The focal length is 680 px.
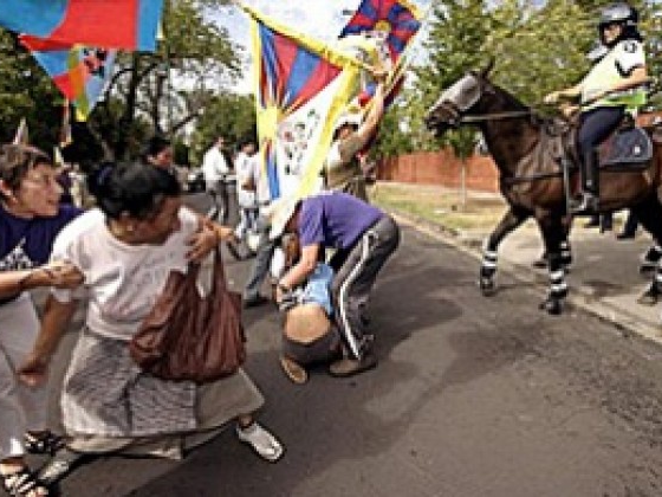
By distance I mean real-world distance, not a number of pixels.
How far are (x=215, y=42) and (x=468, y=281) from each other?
32.2 meters

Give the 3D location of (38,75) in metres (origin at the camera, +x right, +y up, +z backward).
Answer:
(-12.43, 7.36, -28.58)

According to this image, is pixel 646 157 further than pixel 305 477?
Yes

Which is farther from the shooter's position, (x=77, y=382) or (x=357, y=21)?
(x=357, y=21)

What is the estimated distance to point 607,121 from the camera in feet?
21.1

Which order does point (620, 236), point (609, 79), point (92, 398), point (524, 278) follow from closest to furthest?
point (92, 398) < point (609, 79) < point (524, 278) < point (620, 236)

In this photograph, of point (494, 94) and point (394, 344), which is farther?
point (494, 94)

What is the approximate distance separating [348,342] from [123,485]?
199 cm

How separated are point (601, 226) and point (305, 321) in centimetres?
861

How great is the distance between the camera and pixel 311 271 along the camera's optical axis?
4480 millimetres

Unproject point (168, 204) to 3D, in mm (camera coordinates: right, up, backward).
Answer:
(-681, 186, -2824)

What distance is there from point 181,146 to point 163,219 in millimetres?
58190

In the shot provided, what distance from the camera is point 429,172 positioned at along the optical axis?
3414 centimetres

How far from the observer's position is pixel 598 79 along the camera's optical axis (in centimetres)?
639

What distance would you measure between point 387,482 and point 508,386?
1650mm

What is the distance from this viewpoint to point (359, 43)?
19.9ft

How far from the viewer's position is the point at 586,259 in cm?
945

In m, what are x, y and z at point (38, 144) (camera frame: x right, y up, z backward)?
(-13.66, 4.83, -31.43)

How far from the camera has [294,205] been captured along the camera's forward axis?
4.76 meters

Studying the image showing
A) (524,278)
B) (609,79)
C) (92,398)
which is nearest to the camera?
(92,398)

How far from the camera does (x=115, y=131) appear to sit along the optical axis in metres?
40.3

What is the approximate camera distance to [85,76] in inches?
233

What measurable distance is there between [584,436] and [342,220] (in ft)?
6.89
